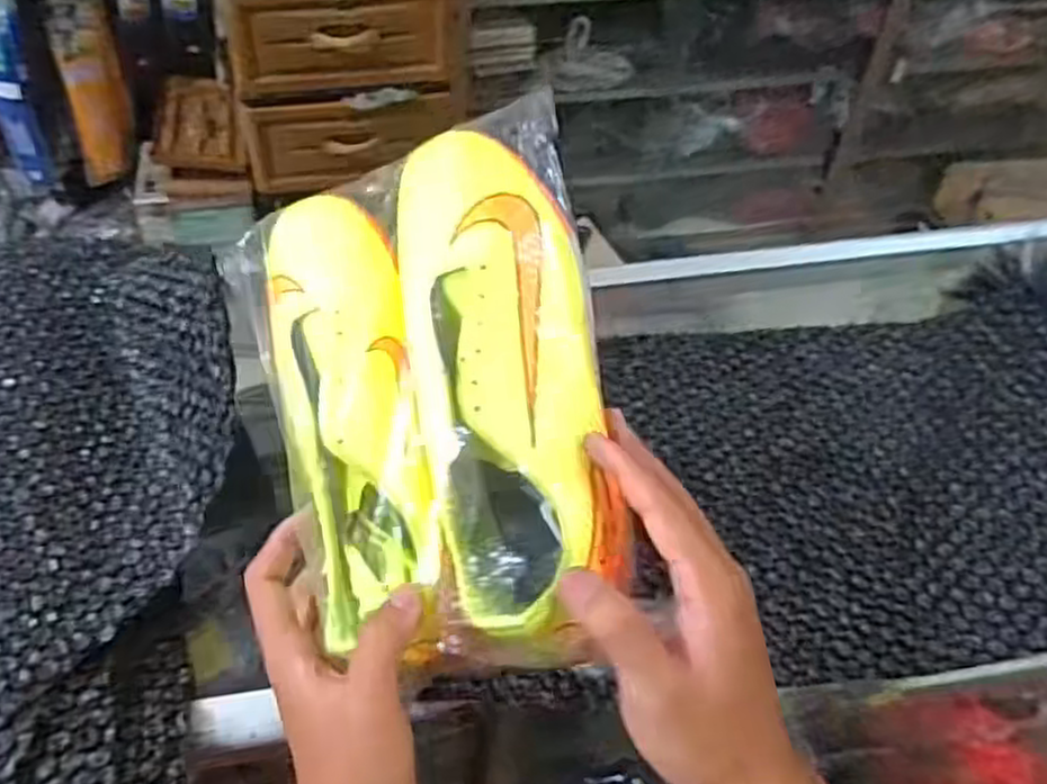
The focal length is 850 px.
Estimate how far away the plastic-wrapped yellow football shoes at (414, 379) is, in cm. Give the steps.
Opposite edges: (446, 130), (556, 665)
Physical span ≈ 29.7 cm
Apparent span = sqrt((556 - 446)^2 + (665 - 130)^2) = 546 px
Depth = focal length * physical span / apparent span = 850 * 29.7 / 546 = 46.2 cm
